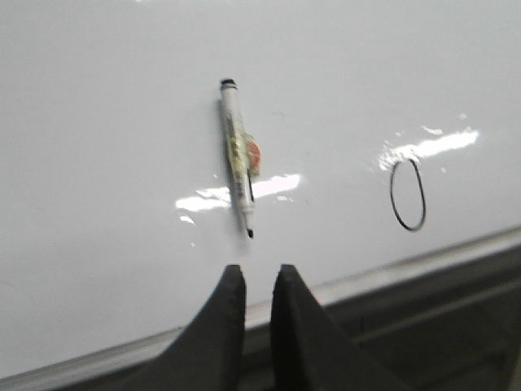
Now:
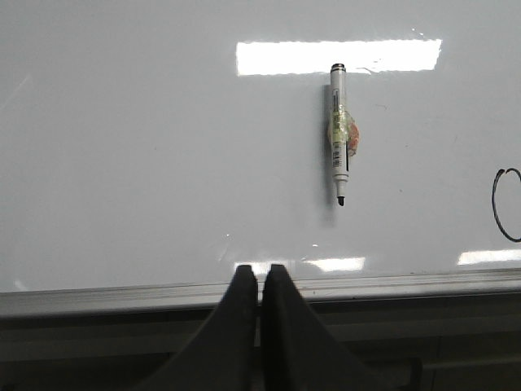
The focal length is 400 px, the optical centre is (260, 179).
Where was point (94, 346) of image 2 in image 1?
out of view
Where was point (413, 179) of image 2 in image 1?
[317, 189]
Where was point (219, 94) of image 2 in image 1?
[98, 131]
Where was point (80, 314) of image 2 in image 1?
out of view
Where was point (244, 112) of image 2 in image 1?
[132, 147]
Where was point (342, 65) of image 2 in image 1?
[232, 81]
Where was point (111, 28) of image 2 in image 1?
out of view
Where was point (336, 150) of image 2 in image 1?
[238, 180]
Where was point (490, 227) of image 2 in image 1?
[390, 222]
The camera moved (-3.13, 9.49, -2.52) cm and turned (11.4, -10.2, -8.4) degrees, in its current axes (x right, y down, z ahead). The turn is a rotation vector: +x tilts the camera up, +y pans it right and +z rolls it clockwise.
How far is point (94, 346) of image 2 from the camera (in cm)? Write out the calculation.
Same point in image 1: out of view, so can't triangulate
Depth by eye ≈ 33.9 cm
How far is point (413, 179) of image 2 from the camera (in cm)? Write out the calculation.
Same point in image 1: (317, 189)
Lens distortion: small
With the camera's turn undone = (317, 189) rotated by (-11.4, 10.2, 8.4) degrees = (387, 287)
Disparity in y = 287 - 179 = 108 px
Pixels from centre = 287 - 179 = 108 px
Depth = (focal length × move down - pixels from centre × move ahead) / disparity = (400 × 9.49 - 108 × (-2.52)) / 108 = (3796 - (-272.16)) / 108 = 4068.16 / 108 = 37.7 cm
